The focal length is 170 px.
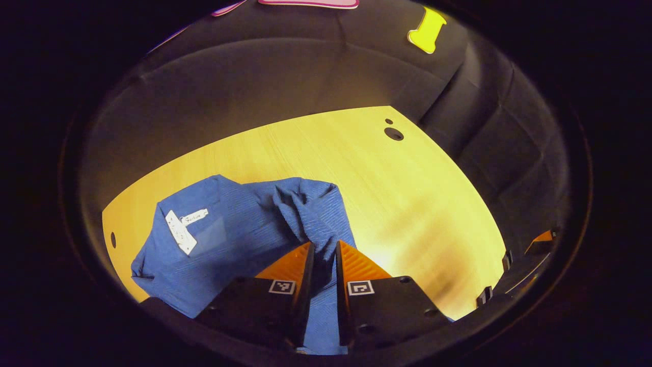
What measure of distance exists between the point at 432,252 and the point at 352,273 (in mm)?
291

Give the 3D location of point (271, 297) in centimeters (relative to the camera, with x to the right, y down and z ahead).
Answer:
(-2.8, 6.3, 6.2)

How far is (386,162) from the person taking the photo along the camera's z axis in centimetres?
38.3

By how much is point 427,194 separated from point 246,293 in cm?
41.3

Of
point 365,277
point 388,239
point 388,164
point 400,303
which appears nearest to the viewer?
point 400,303

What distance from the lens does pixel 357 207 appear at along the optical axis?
0.299 m

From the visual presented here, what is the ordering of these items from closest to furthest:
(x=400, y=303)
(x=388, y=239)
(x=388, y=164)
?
(x=400, y=303) < (x=388, y=239) < (x=388, y=164)

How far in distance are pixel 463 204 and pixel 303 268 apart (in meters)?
0.496

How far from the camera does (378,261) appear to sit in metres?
0.247

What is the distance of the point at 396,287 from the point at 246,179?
12.28 inches

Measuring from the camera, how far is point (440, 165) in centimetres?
42.5

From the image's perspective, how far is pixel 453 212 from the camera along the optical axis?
333 mm

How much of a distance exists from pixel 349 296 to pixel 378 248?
8.65 inches

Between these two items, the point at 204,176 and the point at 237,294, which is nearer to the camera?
the point at 237,294

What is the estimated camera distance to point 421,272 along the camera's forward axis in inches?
9.55

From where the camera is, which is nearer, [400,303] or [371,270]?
[400,303]

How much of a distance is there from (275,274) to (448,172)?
55.4 centimetres

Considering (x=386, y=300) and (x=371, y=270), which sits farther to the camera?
(x=371, y=270)

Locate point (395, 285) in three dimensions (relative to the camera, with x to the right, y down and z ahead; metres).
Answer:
(0.039, 0.061, 0.069)

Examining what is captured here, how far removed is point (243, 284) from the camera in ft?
0.229

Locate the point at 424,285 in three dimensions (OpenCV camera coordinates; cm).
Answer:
(19.8, 22.0, 22.6)

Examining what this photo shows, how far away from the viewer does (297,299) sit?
0.213 feet

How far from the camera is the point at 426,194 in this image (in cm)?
34.8
